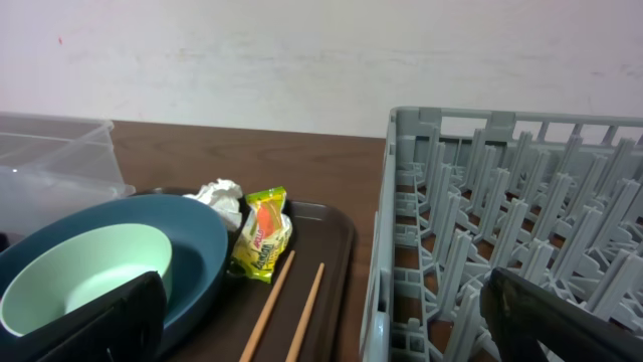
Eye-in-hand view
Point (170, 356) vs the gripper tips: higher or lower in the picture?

In the picture, point (170, 356) appears lower than the gripper tips.

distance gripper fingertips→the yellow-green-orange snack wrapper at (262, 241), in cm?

Distance is 26.6 centimeters.

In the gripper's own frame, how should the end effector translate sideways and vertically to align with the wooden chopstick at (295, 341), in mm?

The alignment correction needed for the wooden chopstick at (295, 341) in gripper coordinates is 18 millimeters left and 149 millimeters down.

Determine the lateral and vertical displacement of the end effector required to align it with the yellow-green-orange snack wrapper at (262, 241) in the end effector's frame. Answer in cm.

The gripper should go 6.1 centimeters left and 13.6 centimeters down.

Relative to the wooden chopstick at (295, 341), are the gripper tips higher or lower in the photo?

In the photo, the gripper tips appear higher than the wooden chopstick at (295, 341).

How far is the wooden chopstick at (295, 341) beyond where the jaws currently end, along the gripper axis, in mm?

The wooden chopstick at (295, 341) is 106 millimeters ahead.

